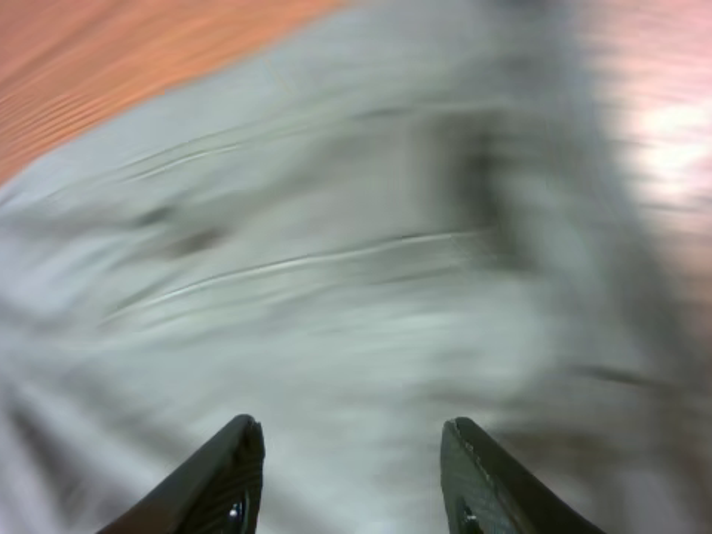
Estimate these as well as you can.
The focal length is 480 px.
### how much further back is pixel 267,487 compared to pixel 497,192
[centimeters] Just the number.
5.5

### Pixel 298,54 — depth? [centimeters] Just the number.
19.9

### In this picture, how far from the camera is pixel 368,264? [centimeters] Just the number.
18.3

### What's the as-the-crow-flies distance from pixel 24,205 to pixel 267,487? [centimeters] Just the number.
26.4

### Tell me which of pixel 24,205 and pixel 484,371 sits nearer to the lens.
pixel 484,371

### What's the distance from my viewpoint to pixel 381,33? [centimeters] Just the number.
17.9

